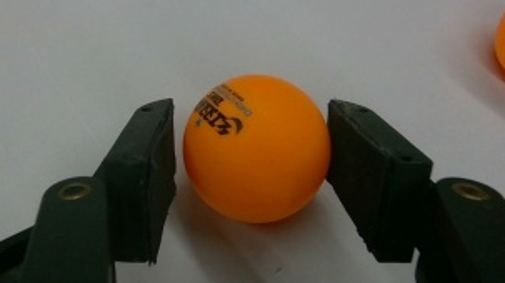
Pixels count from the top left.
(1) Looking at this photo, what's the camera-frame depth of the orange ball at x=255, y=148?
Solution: 7.0 centimeters
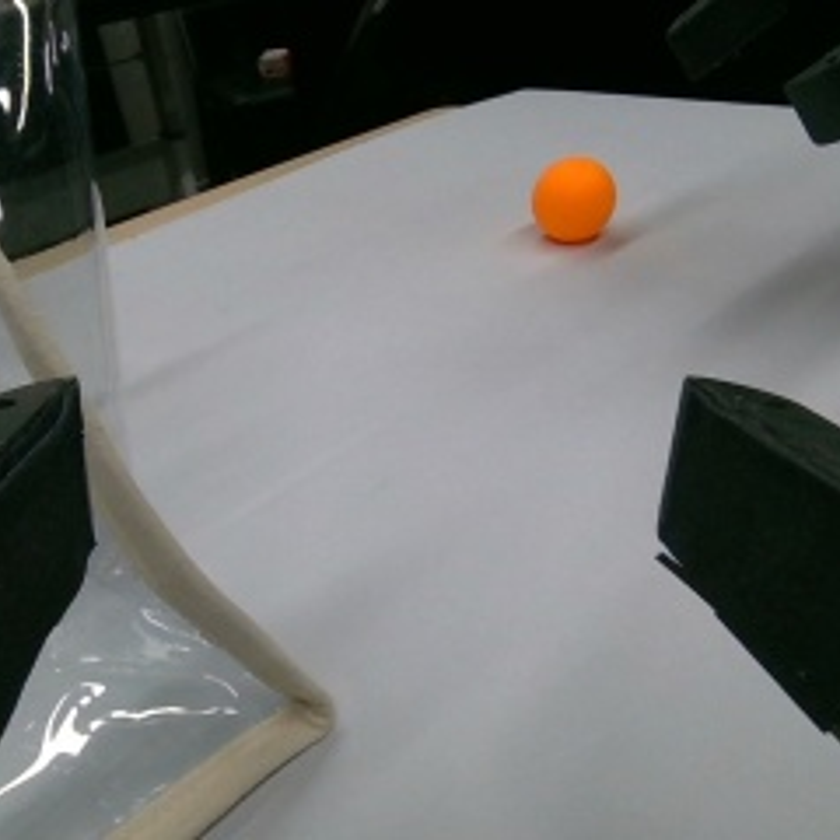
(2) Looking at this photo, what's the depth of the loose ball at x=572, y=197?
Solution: 36.4 centimeters
